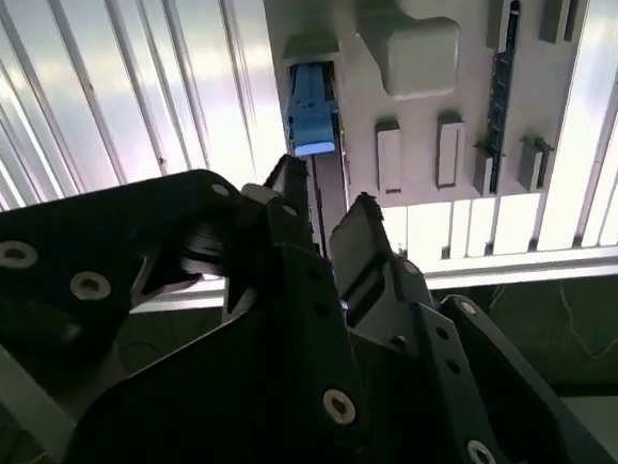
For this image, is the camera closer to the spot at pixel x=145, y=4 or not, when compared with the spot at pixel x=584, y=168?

Yep.

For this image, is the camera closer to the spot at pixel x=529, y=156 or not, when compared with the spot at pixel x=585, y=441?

Nope.

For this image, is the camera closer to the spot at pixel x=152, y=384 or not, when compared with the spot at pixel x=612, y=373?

Yep.

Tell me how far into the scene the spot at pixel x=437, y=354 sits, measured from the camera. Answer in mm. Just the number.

85

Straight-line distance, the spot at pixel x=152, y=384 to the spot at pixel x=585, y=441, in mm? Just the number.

85

